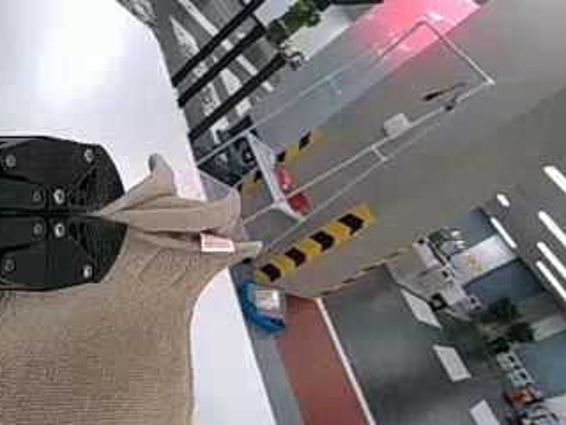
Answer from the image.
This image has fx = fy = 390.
<question>The spot at pixel (x=416, y=183) is how far from the camera in meters?</question>
<answer>2.01 meters</answer>
<question>In this image, is the spot at pixel (x=400, y=149) over 1 meter away from the camera? (Y/N)</question>
<answer>Y</answer>
<question>How far are the spot at pixel (x=290, y=128) and the spot at pixel (x=409, y=177) from each other in meters?</question>
<answer>0.86 meters</answer>
